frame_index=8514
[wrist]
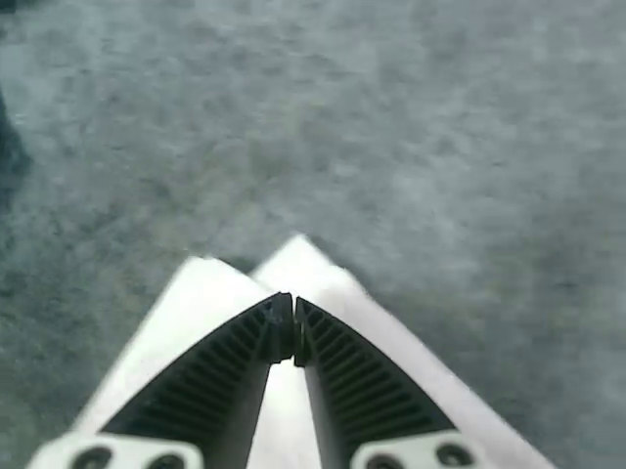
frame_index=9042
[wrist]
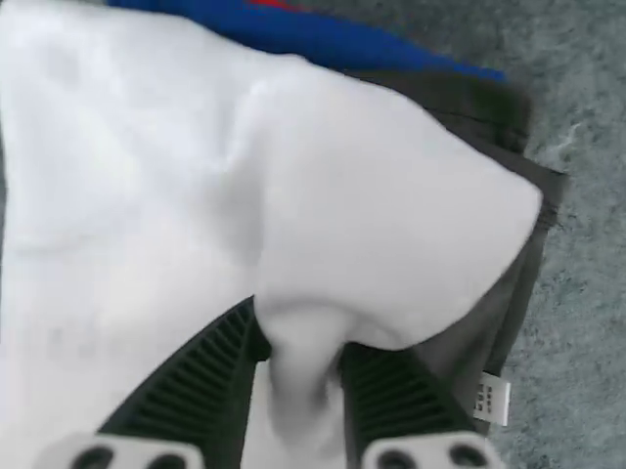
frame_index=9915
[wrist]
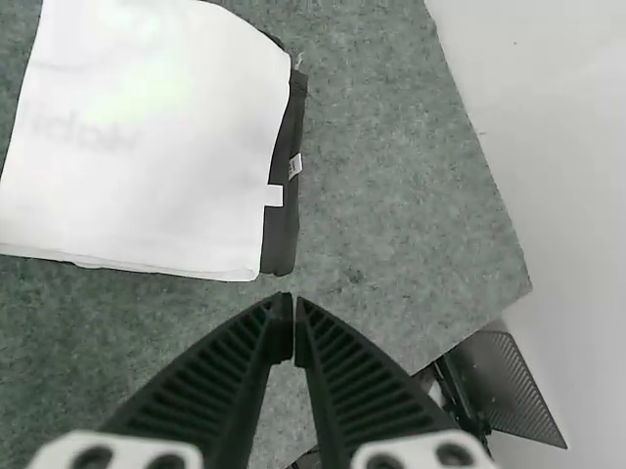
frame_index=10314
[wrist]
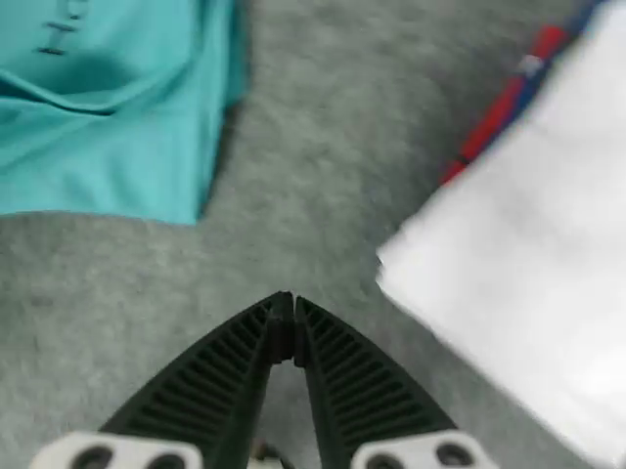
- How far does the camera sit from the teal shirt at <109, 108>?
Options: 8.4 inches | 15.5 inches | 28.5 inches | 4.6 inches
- 8.4 inches
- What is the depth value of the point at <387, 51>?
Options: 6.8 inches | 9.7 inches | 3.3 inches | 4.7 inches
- 9.7 inches
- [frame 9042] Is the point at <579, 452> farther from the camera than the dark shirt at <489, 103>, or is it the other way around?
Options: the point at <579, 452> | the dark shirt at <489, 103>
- the point at <579, 452>
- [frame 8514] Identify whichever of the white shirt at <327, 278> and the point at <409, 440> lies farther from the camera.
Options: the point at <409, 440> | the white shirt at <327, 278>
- the white shirt at <327, 278>
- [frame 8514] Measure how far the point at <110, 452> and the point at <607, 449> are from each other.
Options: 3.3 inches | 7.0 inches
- 7.0 inches
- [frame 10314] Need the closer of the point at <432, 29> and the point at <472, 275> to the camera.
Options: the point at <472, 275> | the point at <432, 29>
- the point at <472, 275>
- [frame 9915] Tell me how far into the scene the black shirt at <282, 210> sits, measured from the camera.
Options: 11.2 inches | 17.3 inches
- 11.2 inches
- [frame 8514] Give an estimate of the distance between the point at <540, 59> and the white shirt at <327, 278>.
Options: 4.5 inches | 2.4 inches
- 4.5 inches
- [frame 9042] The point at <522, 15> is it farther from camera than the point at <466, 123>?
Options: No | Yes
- Yes
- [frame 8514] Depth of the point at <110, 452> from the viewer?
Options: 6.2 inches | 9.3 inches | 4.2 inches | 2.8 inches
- 2.8 inches
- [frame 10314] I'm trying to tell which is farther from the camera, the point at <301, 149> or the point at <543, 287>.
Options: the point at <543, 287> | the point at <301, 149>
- the point at <301, 149>
